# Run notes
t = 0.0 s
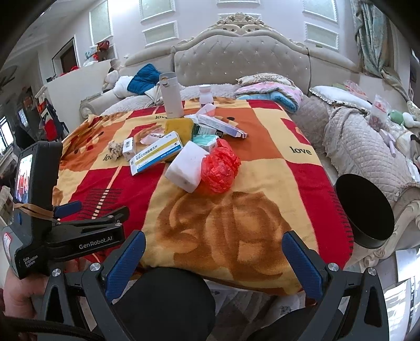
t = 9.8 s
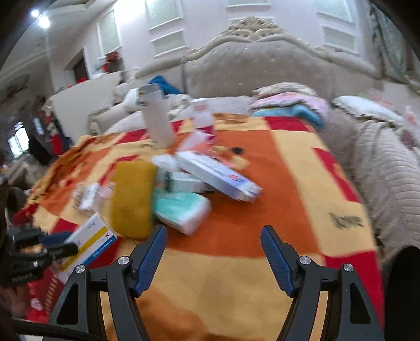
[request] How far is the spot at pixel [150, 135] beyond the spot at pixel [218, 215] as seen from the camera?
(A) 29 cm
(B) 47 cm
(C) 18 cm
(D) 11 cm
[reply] C
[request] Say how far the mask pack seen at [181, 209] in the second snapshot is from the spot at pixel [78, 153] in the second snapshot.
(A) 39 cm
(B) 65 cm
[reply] B
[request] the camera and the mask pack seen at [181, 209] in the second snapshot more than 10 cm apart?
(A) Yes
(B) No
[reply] A
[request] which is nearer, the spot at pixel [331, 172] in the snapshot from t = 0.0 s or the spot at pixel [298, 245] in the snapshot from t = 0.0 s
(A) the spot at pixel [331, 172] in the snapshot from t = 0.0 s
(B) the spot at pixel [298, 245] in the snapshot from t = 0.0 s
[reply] B
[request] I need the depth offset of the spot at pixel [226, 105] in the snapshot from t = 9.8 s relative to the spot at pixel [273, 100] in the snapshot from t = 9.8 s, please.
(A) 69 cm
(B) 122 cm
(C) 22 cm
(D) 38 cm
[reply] C
